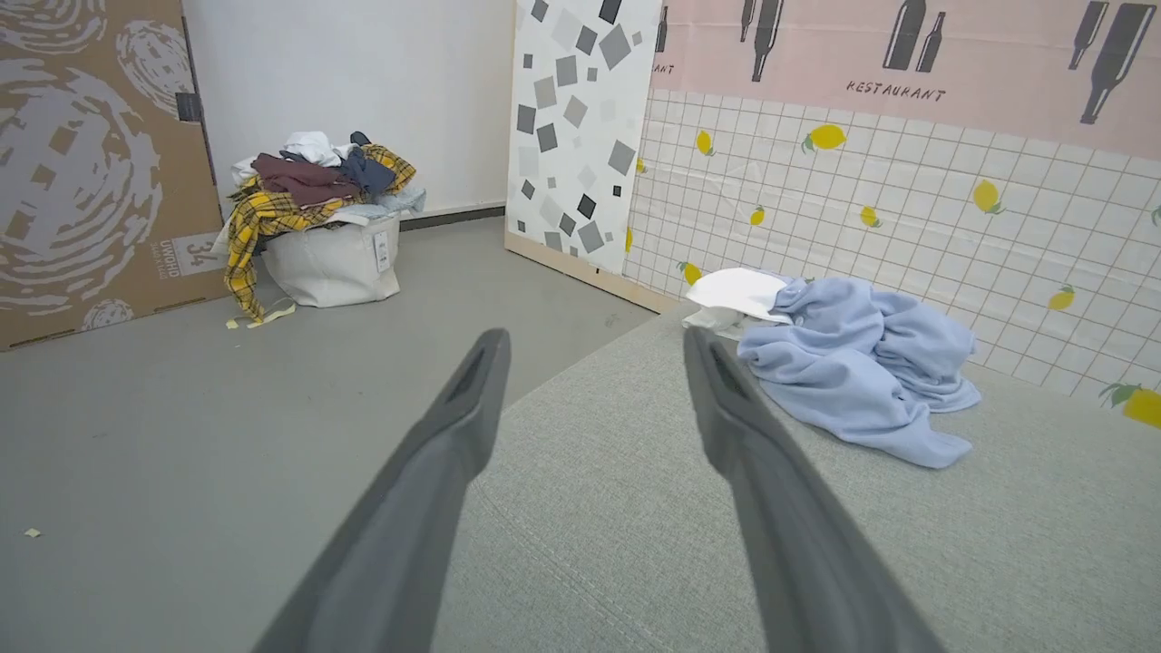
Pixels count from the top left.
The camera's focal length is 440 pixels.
<question>longest dimension the light blue cloth near (856, 368)
Report lengths in cm.</question>
<answer>Looks like 21.7 cm.</answer>
<question>How long is the white laundry bag near (328, 264) at its longest point, in cm?</question>
<answer>It's 32.9 cm long.</answer>
<question>For this image, determine the depth of the light blue cloth near (856, 368). Report lengths in cm.</question>
<answer>Estimated at 33.7 cm.</answer>
<question>Looking at this photo, what's the depth of the garment near (312, 182), in cm?</question>
<answer>Approximately 104.2 cm.</answer>
